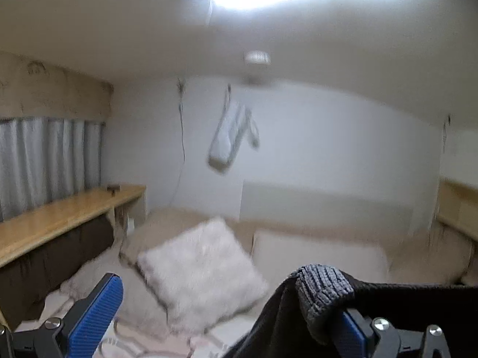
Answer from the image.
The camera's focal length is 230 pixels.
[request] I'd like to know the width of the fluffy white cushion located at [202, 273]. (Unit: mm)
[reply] 360
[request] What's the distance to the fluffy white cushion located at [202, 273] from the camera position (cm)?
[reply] 75.4
